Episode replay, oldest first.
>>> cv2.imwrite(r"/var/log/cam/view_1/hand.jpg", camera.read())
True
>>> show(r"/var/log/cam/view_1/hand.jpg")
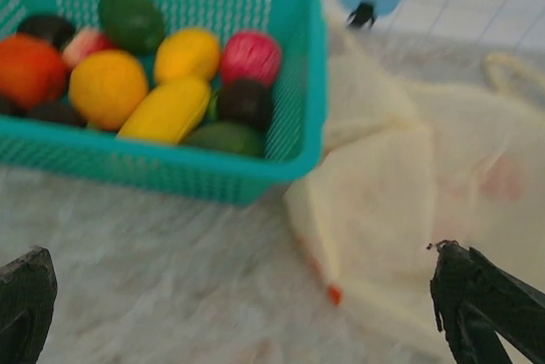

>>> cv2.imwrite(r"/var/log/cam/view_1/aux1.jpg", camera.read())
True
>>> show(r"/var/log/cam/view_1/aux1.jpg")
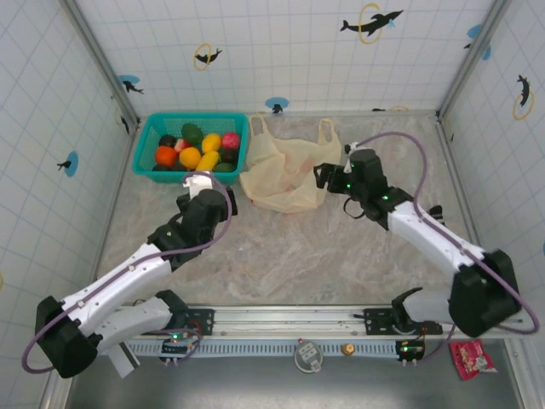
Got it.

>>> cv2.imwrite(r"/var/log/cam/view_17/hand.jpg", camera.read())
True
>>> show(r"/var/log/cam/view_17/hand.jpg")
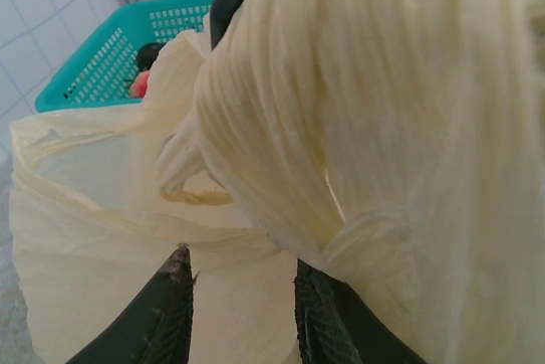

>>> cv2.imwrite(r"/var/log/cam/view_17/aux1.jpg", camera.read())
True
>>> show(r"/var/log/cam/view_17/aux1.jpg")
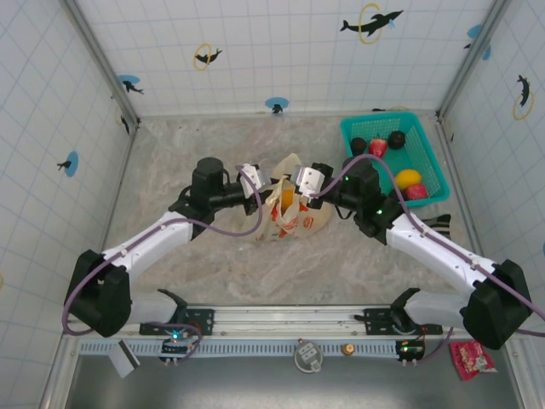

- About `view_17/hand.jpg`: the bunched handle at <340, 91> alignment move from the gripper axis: Right: 1 centimetre; up: 5 centimetres.
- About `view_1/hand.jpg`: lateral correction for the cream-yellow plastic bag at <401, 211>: Right: 15 centimetres.
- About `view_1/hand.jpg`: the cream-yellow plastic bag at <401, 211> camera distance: 37 centimetres.
